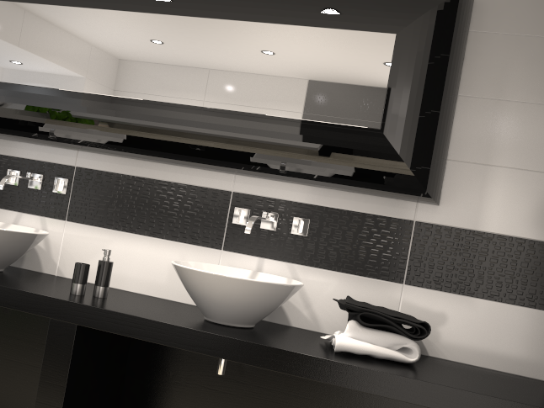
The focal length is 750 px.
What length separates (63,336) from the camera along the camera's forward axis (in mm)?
2952

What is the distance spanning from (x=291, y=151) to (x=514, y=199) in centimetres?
95

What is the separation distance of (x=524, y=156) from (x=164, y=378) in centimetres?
182

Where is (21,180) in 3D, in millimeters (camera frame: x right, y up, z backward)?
(-1286, 120, -3859)

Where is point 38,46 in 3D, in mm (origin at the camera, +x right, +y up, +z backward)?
(-1109, 747, -3581)

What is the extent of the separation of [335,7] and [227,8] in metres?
0.48

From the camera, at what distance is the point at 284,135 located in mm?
3164

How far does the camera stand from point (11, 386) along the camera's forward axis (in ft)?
11.7

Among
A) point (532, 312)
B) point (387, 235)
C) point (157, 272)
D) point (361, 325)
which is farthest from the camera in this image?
point (157, 272)

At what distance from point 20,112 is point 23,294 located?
40.1 inches

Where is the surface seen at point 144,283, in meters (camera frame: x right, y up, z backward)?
(-0.61, -0.38, -3.59)

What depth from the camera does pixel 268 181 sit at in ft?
11.3

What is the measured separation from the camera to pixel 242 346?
107 inches

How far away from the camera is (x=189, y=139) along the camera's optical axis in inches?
131

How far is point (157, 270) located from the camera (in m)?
3.57

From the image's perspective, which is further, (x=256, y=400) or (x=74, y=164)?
(x=74, y=164)

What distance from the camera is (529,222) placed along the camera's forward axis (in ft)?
10.0

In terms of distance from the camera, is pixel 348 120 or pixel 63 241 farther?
pixel 63 241

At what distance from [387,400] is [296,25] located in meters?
1.61

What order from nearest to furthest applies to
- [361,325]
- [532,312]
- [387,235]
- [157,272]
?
[361,325] < [532,312] < [387,235] < [157,272]

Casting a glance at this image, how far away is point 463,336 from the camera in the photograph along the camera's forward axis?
310 cm

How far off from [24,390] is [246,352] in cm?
140

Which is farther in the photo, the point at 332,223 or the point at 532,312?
the point at 332,223
